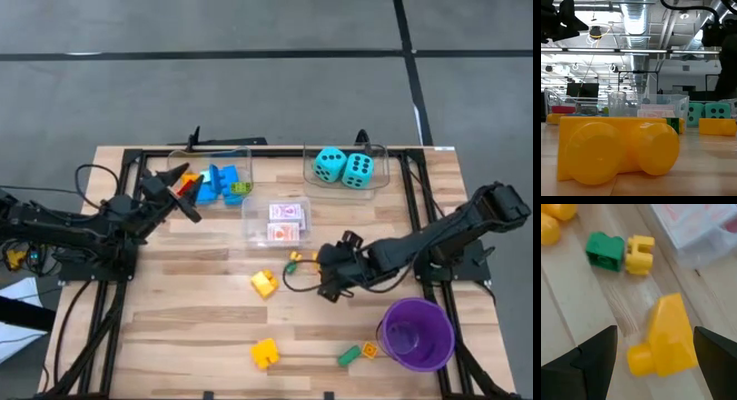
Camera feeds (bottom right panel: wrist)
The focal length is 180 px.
which closer to fingertip, the small green-and-yellow brick at pixel (x=619, y=252) or the orange-yellow brick at pixel (x=667, y=339)
(A) the small green-and-yellow brick (B) the orange-yellow brick
(B)
